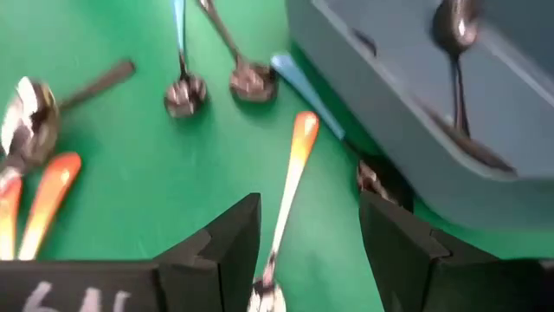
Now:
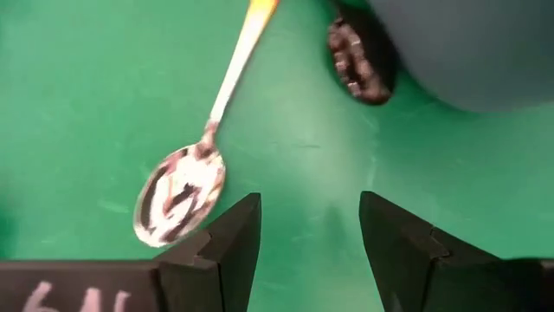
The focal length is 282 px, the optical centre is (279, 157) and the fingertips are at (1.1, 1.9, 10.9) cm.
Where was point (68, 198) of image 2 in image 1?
out of view
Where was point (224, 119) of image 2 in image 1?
[280, 250]
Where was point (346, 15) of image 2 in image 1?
[366, 161]
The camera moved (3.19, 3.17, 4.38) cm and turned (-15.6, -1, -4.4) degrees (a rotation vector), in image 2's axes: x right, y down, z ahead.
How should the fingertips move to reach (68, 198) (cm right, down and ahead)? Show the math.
Same point in image 1: out of view, so can't triangulate
Depth ≈ 15.0 cm
Right of the camera ≈ -11.4 cm
Down from the camera ≈ 2.2 cm
Offset = (right, down, depth) - fingertips = (-11.4, 2.2, 15.0) - (1.1, 1.9, 10.9) = (-12.5, 0.3, 4.1) cm
Between the fingers? no
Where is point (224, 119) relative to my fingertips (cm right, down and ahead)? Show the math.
Same point in image 1: (280, 250)
Lens distortion: small
Without the rotation = (280, 250) rotated by (15.6, 1, 4.4) degrees = (281, 170)
Parallax in x = 281 - 224 = 57 px
Pixels from centre = 281 - 279 = 2 px
Depth = (focal length * move right - pixels from centre * move ahead) / parallax = (282 * 3.19 - 2 * 4.38) / 57 = (899.58 - 8.76) / 57 = 890.82 / 57 = 15.6 cm
Right of the camera = (x - centre x) * depth / focal length = (224 - 279) * 15.6 / 282 = -3.0 cm
Down from the camera = (y - centre y) * depth / focal length = (119 - 157) * 15.6 / 282 = -2.1 cm
Offset = (right, down, depth) - fingertips = (-3.0, -2.1, 15.6) - (1.1, 1.9, 10.9) = (-4.1, -4.0, 4.7) cm
Between the fingers? no
